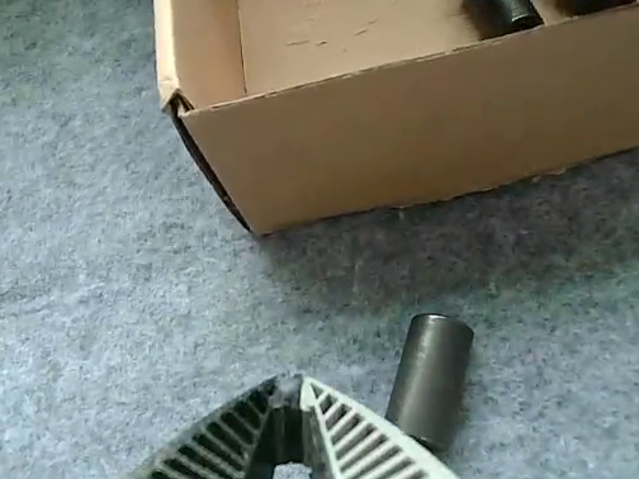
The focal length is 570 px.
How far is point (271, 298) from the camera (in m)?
0.171
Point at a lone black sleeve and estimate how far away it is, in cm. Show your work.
Position in the image: (432, 376)
Edges: (398, 373), (462, 391)
Size in pixels = √((462 - 398)² + (391 - 373)²) = 66 px
True size ≈ 1.7 cm
Depth = focal length × true size / size in pixels = 570 × 1.7 / 66 = 14.7 cm
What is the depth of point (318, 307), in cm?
16.7
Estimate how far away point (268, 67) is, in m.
0.204
